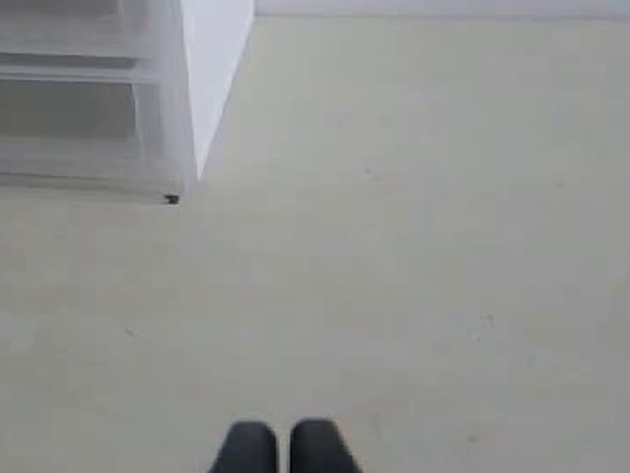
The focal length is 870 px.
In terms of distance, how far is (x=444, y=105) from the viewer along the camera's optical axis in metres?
0.547

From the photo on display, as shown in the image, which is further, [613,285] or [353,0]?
[353,0]

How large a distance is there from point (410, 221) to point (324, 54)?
208 mm

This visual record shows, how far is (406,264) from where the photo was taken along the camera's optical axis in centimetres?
41.7

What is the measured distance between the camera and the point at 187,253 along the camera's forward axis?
16.75 inches

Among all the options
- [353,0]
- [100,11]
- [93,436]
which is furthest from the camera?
[353,0]

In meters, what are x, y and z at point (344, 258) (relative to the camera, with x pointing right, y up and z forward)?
(0.014, -0.011, 0.421)

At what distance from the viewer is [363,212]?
17.85 inches

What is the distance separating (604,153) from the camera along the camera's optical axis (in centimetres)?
49.8

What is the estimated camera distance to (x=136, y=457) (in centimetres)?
32.1

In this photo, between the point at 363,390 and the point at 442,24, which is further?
the point at 442,24

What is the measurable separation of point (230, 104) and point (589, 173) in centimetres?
21.9

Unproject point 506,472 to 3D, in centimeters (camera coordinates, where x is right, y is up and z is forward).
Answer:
(6.8, -8.4, 31.5)

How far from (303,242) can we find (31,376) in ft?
0.474

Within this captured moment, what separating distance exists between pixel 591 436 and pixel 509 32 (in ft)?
1.240

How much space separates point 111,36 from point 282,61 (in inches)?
7.82

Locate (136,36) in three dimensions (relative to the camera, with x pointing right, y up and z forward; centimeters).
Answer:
(-8.6, 9.6, 42.1)

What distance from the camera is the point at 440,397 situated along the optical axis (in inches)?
13.61

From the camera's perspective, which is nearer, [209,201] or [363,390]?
[363,390]

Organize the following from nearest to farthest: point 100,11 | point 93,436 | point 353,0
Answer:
1. point 93,436
2. point 100,11
3. point 353,0

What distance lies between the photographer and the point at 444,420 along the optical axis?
1.100 feet

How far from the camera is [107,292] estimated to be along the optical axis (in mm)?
402

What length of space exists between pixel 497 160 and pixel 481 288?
0.116 m
